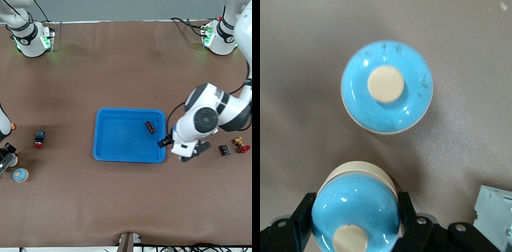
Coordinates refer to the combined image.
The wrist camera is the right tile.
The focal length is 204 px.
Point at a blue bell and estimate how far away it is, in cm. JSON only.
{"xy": [355, 202], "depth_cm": 11.7}
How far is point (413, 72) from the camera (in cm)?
11.5
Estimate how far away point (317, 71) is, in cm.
15.4
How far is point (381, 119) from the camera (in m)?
0.12
